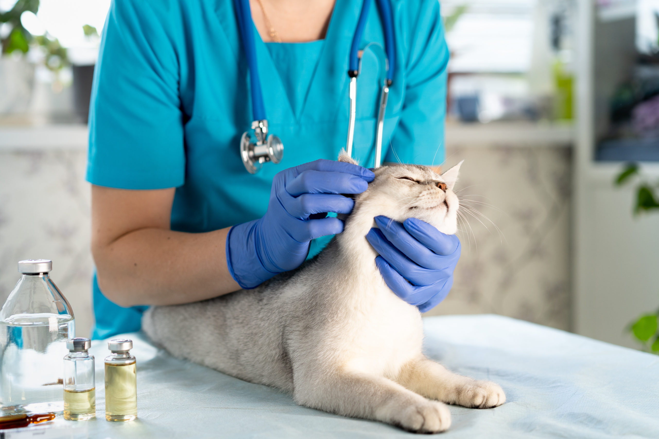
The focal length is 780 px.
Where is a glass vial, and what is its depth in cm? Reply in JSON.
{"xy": [79, 382], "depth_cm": 68.0}
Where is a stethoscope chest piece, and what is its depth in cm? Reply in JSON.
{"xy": [260, 147], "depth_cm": 83.5}
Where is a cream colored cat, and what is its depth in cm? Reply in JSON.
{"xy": [337, 321], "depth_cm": 72.5}
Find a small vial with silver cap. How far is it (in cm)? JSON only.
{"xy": [120, 382], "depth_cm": 67.2}
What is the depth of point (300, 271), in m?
0.795
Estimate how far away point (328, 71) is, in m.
0.944
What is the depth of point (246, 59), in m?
0.908
